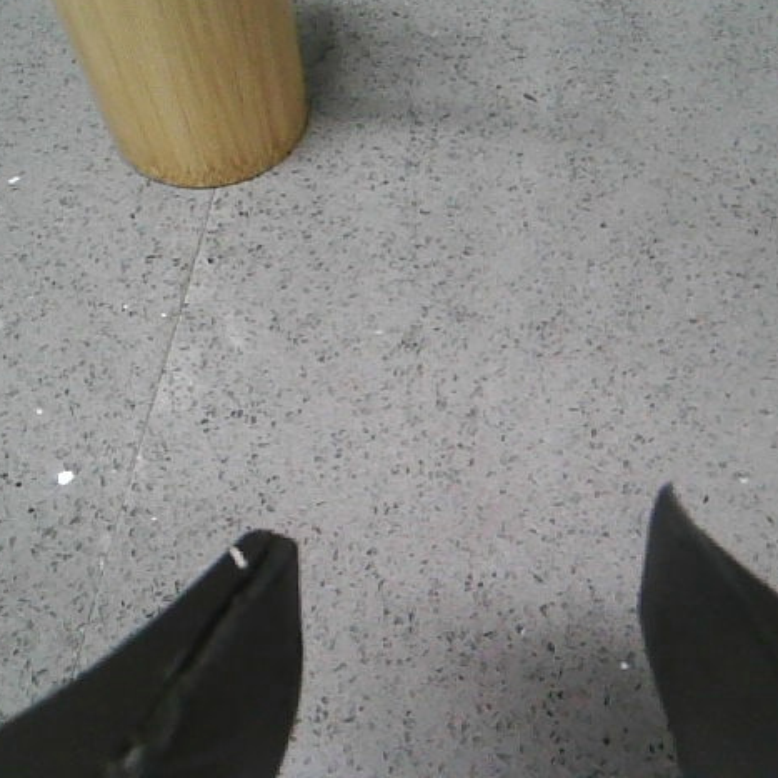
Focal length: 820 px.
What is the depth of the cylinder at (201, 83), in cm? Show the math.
Actual span ≈ 7.8 cm
Opposite edges: (89, 83), (304, 83)
Span in pixels = 304 − 89 = 215 px
Depth = focal length × actual span ÷ span in pixels = 820 × 7.8 ÷ 215 = 29.7 cm
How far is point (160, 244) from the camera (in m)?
0.314
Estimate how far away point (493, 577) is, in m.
0.253
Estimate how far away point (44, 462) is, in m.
0.269
